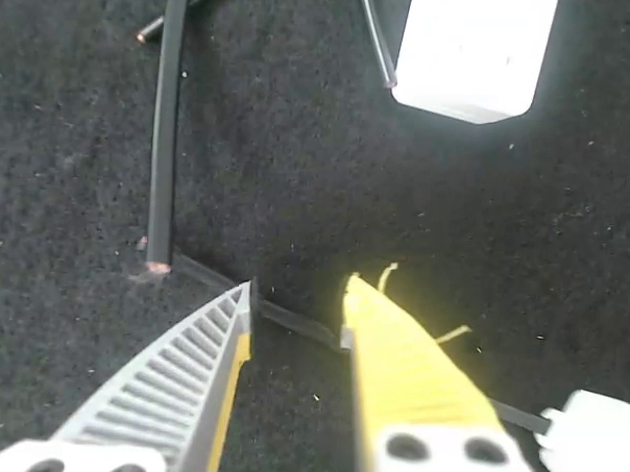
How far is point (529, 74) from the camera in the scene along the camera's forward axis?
11.1 cm

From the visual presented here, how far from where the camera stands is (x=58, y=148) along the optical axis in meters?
0.123

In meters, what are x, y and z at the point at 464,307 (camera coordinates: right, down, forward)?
(0.045, 0.021, 0.144)

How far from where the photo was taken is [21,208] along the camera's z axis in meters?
0.124

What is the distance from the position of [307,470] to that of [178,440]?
8.2 cm

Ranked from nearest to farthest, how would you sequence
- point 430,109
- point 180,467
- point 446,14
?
point 180,467
point 446,14
point 430,109

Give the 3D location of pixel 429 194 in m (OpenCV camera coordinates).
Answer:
(0.033, -0.012, 0.136)

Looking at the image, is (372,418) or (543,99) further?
(543,99)

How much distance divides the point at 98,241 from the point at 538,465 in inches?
5.93

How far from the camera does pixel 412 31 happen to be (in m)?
0.113

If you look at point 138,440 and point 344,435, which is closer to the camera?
point 138,440

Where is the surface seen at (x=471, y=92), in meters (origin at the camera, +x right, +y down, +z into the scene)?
(0.036, -0.033, 0.111)

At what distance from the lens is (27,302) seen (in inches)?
5.07

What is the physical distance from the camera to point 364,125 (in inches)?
5.15

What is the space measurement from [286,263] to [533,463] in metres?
0.102

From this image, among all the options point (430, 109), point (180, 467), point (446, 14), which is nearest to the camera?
point (180, 467)

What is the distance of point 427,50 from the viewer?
0.357 feet

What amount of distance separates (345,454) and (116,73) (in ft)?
0.419

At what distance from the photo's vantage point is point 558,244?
0.144 metres

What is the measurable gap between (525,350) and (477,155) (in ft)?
0.204

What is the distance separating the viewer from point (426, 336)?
0.352 feet

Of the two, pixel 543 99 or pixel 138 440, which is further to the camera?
pixel 543 99

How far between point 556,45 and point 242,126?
3.53 inches
